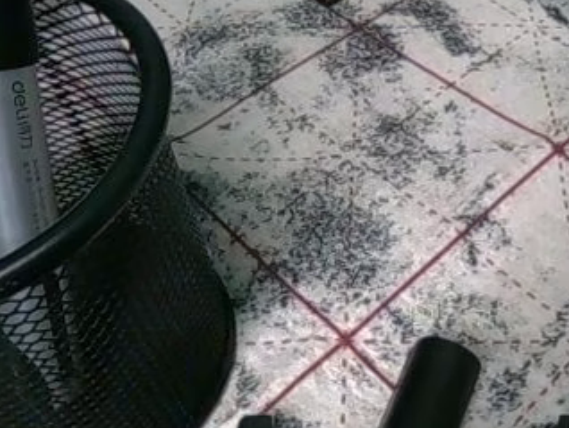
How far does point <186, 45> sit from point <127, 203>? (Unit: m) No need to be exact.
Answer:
I get 0.17 metres.
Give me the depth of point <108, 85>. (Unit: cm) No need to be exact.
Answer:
Looks like 17 centimetres.
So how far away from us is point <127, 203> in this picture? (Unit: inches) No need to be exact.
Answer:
Maybe 5 inches.
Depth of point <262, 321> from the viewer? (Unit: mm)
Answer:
About 205 millimetres.
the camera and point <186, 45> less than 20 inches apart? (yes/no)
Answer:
yes
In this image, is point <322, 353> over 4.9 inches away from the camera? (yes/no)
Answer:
yes
